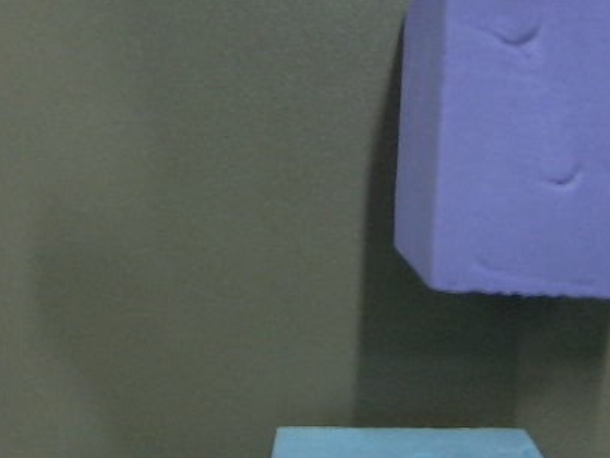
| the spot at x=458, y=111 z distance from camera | 11.4 centimetres |
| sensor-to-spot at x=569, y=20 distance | 11.2 centimetres |
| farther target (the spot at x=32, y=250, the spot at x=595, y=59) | the spot at x=32, y=250 |
